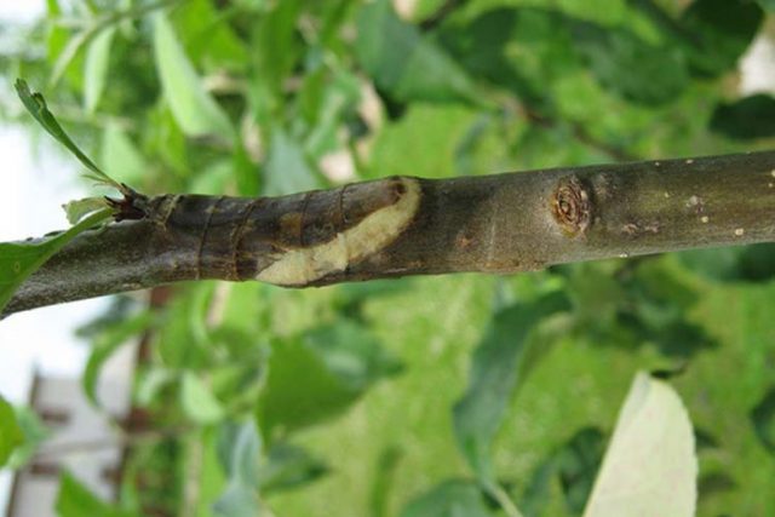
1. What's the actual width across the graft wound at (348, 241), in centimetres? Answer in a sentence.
To grasp the graft wound at (348, 241), the gripper must open about 0.5 centimeters.
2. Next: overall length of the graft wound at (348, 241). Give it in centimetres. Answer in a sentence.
In the real world, the longest dimension of the graft wound at (348, 241) is about 3.0 centimeters.
